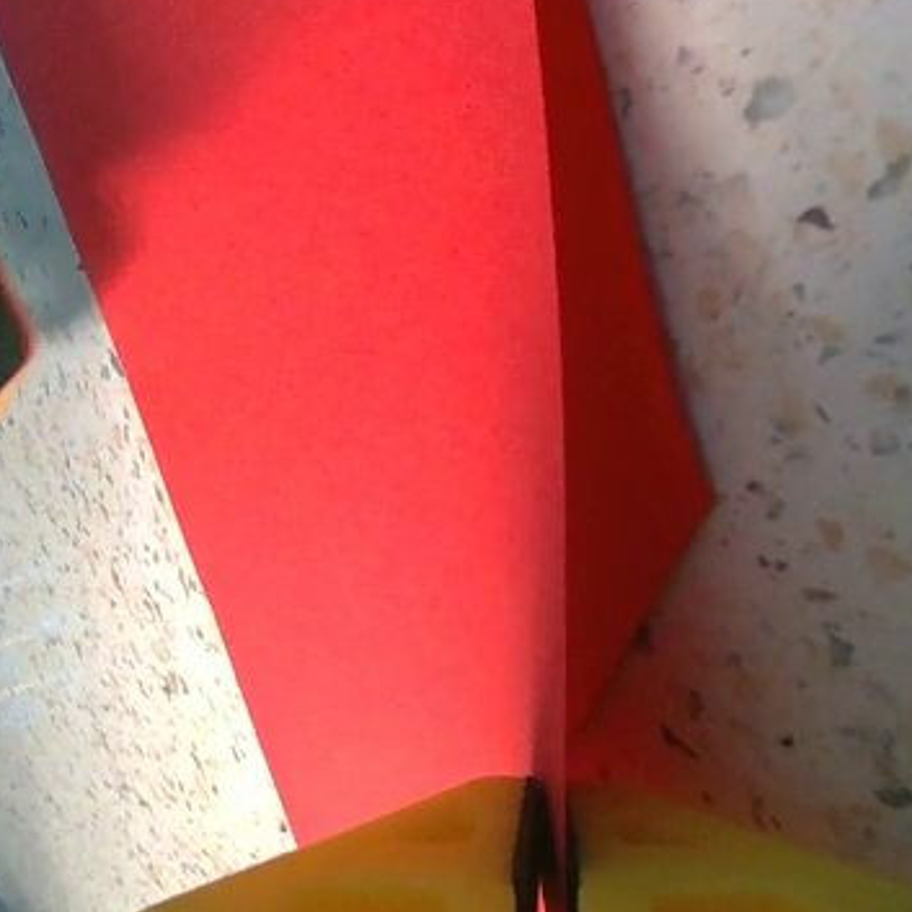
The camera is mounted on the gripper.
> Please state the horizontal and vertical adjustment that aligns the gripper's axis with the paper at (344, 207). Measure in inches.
0.8 inches to the left, 2.0 inches up
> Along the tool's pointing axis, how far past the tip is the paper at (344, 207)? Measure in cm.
3.1 centimeters
